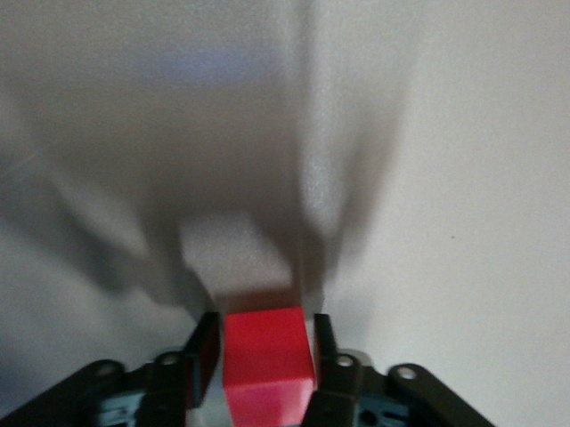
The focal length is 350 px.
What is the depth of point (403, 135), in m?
0.12
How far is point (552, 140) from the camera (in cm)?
12.2
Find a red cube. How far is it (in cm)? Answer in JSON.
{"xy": [268, 362], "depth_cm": 12.3}
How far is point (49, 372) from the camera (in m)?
0.16
